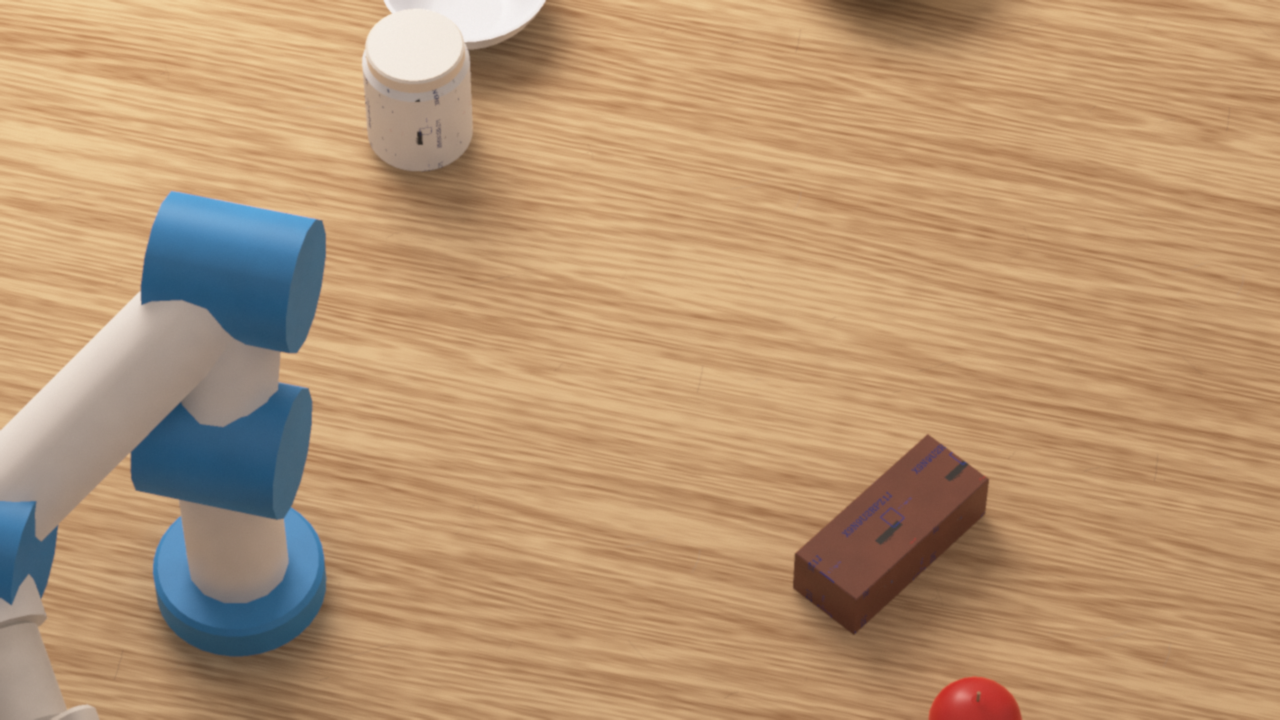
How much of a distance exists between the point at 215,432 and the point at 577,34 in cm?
67.2

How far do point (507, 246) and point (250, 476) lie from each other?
46.8cm

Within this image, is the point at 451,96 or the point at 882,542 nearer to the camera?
the point at 882,542

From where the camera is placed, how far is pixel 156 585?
125.12 inches

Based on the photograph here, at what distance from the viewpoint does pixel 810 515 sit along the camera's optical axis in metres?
3.256

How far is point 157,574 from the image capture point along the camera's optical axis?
10.437ft

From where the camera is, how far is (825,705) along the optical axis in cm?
315.3

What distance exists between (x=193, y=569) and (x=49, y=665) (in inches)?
8.33

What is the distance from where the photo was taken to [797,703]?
315.4cm

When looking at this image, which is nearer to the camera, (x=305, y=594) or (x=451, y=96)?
(x=305, y=594)

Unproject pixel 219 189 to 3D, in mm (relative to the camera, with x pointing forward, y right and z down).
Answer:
(3448, -340, -138)

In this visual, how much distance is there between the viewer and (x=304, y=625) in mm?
3184

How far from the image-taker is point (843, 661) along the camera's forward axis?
3177 millimetres

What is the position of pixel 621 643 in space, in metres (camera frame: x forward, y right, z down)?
(3.186, -0.014, 0.212)

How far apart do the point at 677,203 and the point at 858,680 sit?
47.5cm

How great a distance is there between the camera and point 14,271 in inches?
133.73

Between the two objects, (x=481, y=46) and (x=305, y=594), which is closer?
(x=305, y=594)

